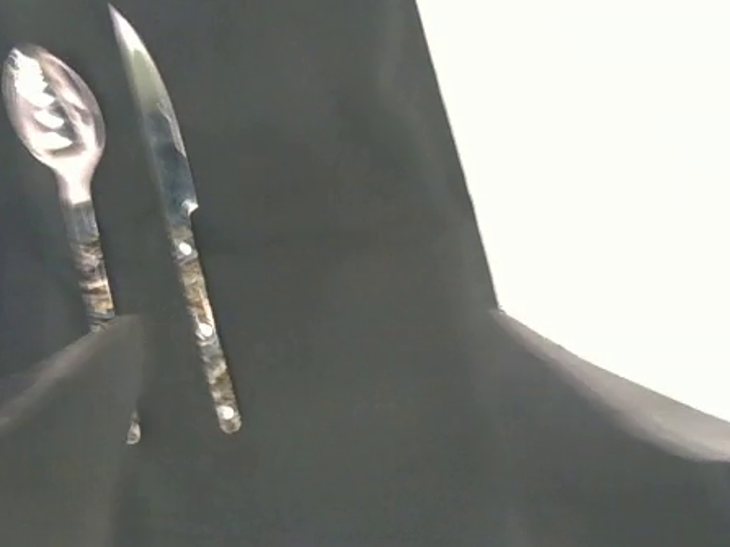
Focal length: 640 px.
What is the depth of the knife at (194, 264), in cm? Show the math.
Real span: about 22.7 cm
Edge pixels: (134, 30), (237, 430)
Span in pixels = sqrt((237 - 134)^2 + (430 - 30)^2) = 413 px
Depth = focal length * real span / span in pixels = 640 * 22.7 / 413 = 35.2 cm
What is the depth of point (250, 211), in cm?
34.9
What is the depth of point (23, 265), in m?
0.353
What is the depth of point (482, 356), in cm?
34.7
